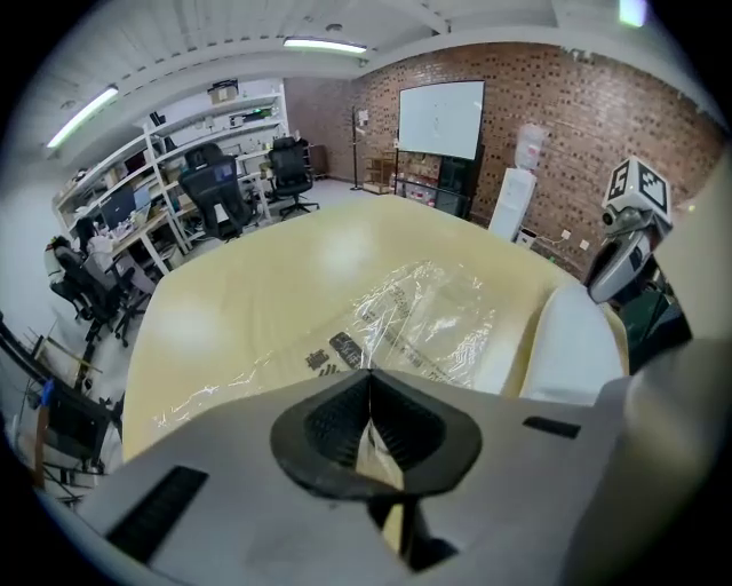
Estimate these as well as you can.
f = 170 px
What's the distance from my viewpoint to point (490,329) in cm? 14.2 centimetres.
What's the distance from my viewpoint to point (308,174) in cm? 220.5 centimetres.
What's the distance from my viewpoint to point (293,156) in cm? 199.2 centimetres.
